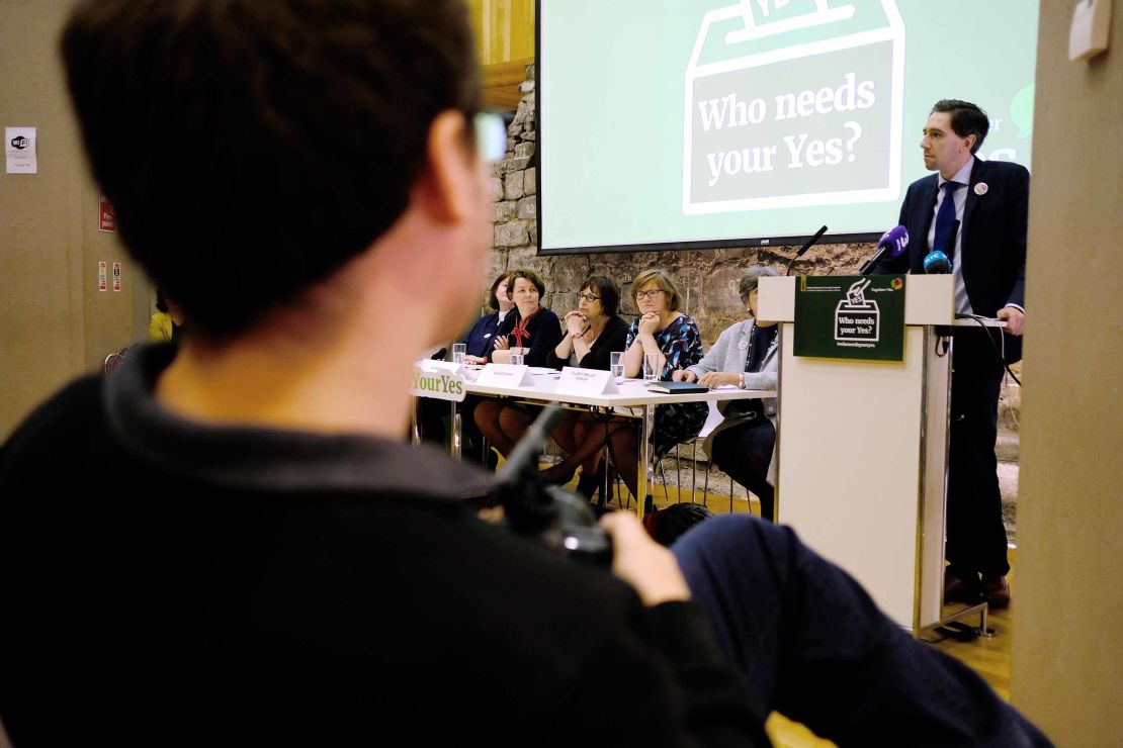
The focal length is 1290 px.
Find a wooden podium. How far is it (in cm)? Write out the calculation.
Location: (870, 453)
Edge pixels: (793, 278), (900, 625)
Apparent size = √((900 - 793)² + (625 - 278)²) = 363 px
Real size ≈ 116.3 cm
Depth = focal length · real size / apparent size = 1290 · 116.3 / 363 = 413.3 cm
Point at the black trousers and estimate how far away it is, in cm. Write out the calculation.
Location: (975, 458)
Edge pixels: (970, 328), (975, 572)
Apparent size = √((975 - 970)² + (572 - 328)²) = 244 px
Real size ≈ 84.7 cm
Depth = focal length · real size / apparent size = 1290 · 84.7 / 244 = 447.8 cm
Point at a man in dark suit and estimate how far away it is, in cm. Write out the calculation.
Location: (983, 288)
Edge pixels: (966, 104), (992, 606)
Apparent size = √((992 - 966)² + (606 - 104)²) = 503 px
Real size ≈ 185.1 cm
Depth = focal length · real size / apparent size = 1290 · 185.1 / 503 = 474.7 cm
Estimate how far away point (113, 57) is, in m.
1.940
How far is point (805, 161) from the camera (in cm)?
627.1
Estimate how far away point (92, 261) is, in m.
6.596
